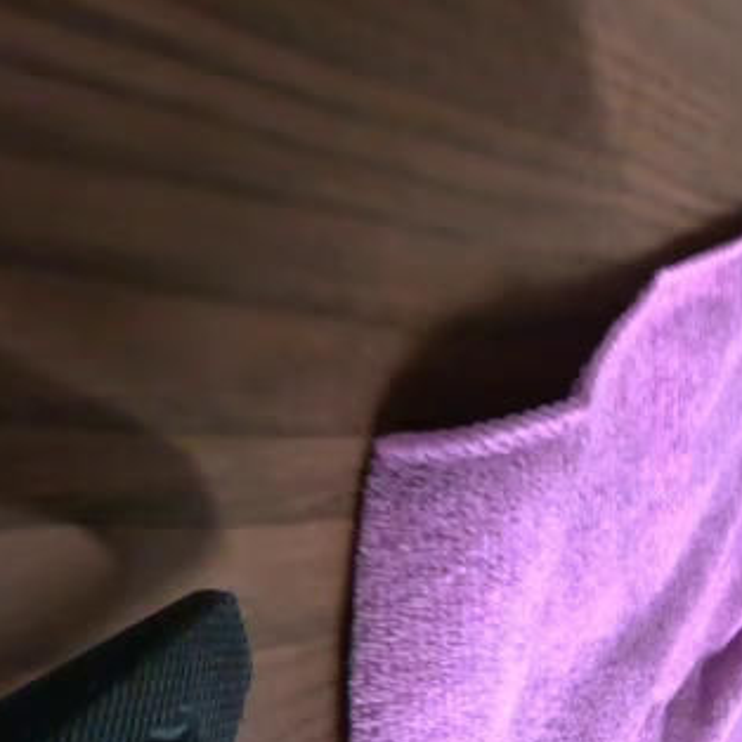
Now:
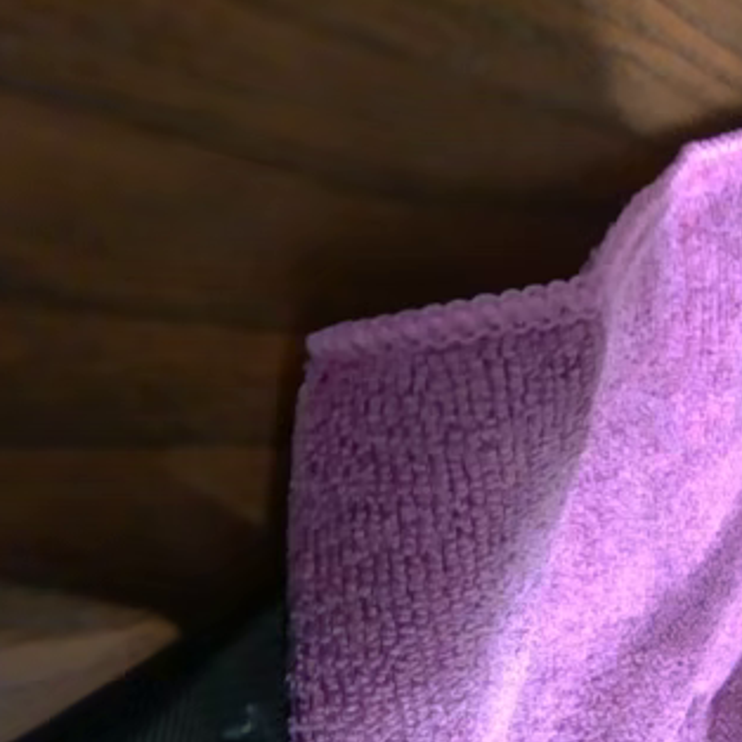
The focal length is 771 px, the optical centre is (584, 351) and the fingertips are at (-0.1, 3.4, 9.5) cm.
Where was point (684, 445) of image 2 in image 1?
[649, 498]
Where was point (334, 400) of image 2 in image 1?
[403, 490]
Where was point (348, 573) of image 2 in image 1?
[415, 613]
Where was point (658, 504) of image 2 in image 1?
[628, 546]
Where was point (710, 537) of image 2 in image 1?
[667, 571]
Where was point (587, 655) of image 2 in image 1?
[570, 668]
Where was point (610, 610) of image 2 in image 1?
[589, 632]
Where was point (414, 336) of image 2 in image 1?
[468, 448]
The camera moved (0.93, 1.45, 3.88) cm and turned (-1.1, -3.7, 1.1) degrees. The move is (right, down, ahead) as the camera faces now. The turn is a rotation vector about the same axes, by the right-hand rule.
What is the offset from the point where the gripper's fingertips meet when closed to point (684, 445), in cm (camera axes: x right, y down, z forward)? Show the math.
Match in image 1: (649, 498)
Lens distortion: small
Without the rotation = (649, 498) rotated by (1.1, 3.7, -1.1) degrees = (702, 482)
Disparity in y = 482 - 445 = 37 px
Pixels from centre = 482 - 351 = 131 px
Depth = (focal length * move down - pixels from centre * move ahead) / disparity = (771 * 1.45 - 131 * 3.88) / 37 = (1117.95 - 508.28) / 37 = 609.67 / 37 = 16.5 cm
Right of the camera = (x - centre x) * depth / focal length = (684 - 584) * 16.5 / 771 = 2.1 cm
Down from the camera = (y - centre y) * depth / focal length = (445 - 351) * 16.5 / 771 = 2.0 cm
Offset = (right, down, depth) - fingertips = (2.1, 2.0, 16.5) - (-0.1, 3.4, 9.5) = (2.2, -1.4, 7.0) cm
If I closed now, would that point be between the fingertips? no
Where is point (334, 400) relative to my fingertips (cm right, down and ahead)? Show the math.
Match in image 1: (403, 490)
Lens distortion: small
Without the rotation = (403, 490) rotated by (1.1, 3.7, -1.1) degrees = (458, 476)
Disparity in x = 458 - 334 = 124 px
Pixels from centre = 458 - 584 = -126 px
Depth = (focal length * move right - pixels from centre * move ahead) / disparity = (771 * 0.93 - (-126) * 3.88) / 124 = (717.03 - (-488.88)) / 124 = 1205.91 / 124 = 9.7 cm
Right of the camera = (x - centre x) * depth / focal length = (334 - 584) * 9.7 / 771 = -3.1 cm
Down from the camera = (y - centre y) * depth / focal length = (400 - 351) * 9.7 / 771 = 0.6 cm
Offset = (right, down, depth) - fingertips = (-3.1, 0.6, 9.7) - (-0.1, 3.4, 9.5) = (-3.0, -2.8, 0.2) cm
If I closed now, would that point be between the fingertips? no
